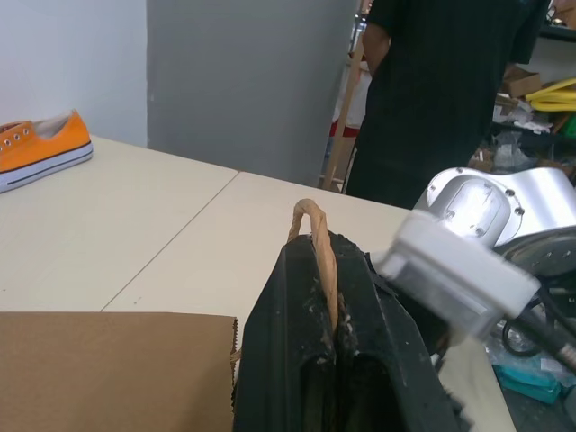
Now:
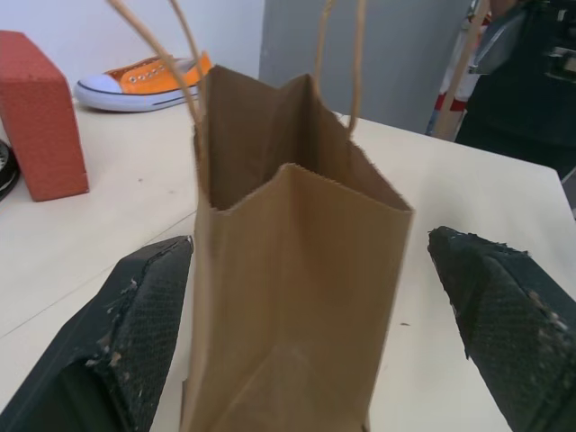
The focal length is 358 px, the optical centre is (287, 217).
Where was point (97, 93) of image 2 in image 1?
out of view
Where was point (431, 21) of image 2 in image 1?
[316, 65]
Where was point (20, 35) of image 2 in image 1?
out of view
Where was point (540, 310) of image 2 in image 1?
on the gripper
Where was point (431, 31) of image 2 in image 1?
[317, 74]
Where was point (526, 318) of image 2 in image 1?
on the gripper
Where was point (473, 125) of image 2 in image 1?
[365, 162]
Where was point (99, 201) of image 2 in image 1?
out of view
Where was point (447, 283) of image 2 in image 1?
on the gripper
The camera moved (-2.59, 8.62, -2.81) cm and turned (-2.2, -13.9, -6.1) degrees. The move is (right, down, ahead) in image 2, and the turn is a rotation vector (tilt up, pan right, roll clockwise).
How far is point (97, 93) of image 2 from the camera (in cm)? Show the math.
Match in image 1: out of view, so can't triangulate
Depth ≈ 53.9 cm
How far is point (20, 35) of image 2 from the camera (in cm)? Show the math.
Match in image 1: out of view, so can't triangulate
Depth ≈ 42.7 cm
